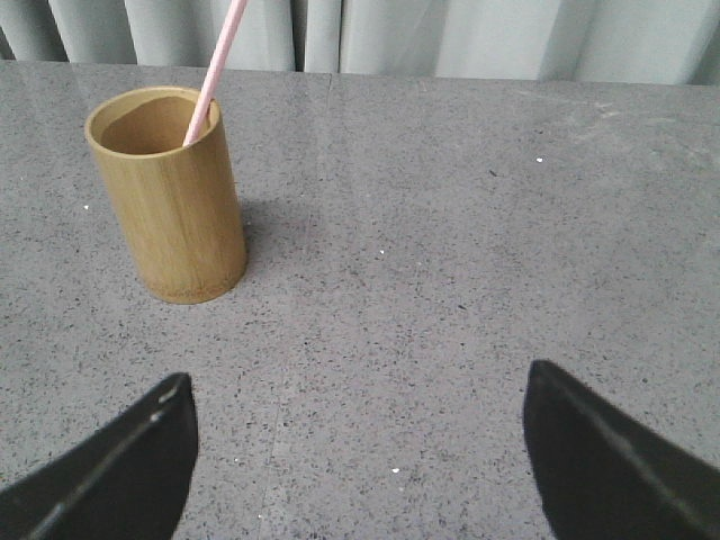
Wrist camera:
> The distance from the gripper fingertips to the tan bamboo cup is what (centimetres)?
Around 25.0 cm
